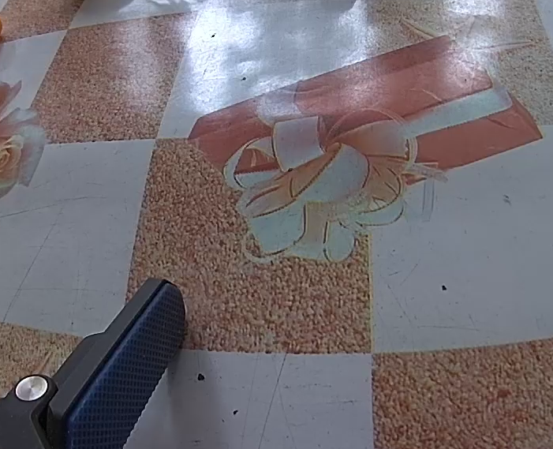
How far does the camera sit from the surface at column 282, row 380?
111 mm
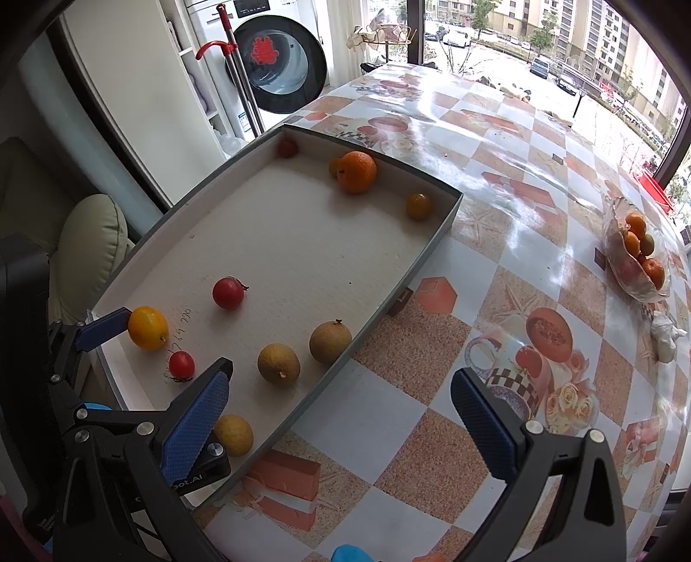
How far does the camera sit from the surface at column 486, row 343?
163 mm
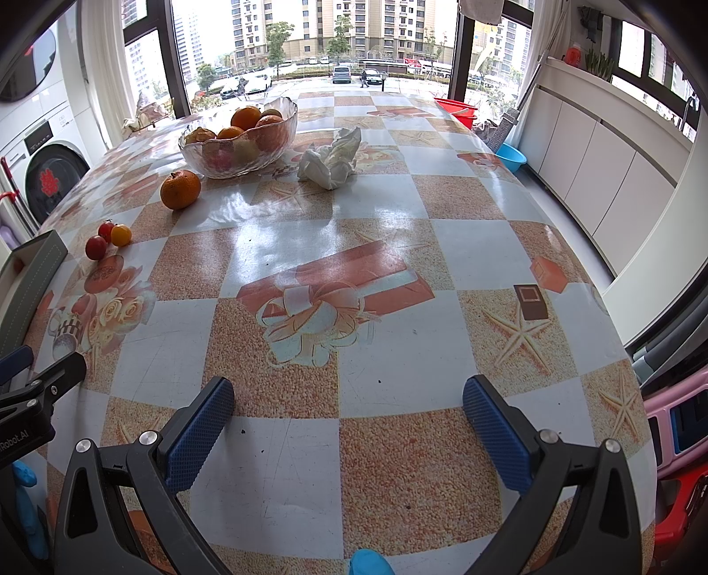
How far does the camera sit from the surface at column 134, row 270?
157 mm
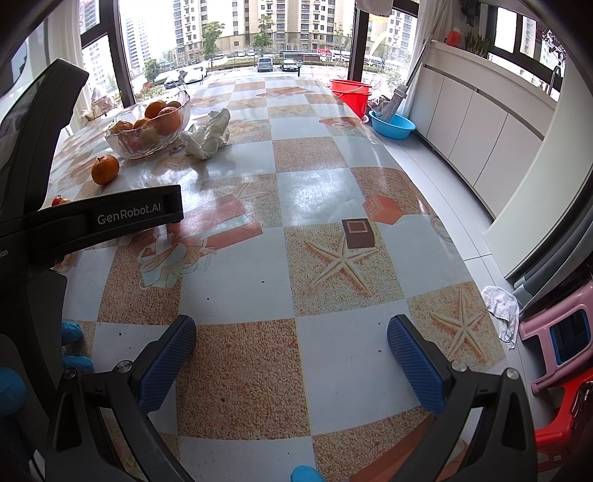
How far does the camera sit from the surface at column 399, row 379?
92 mm
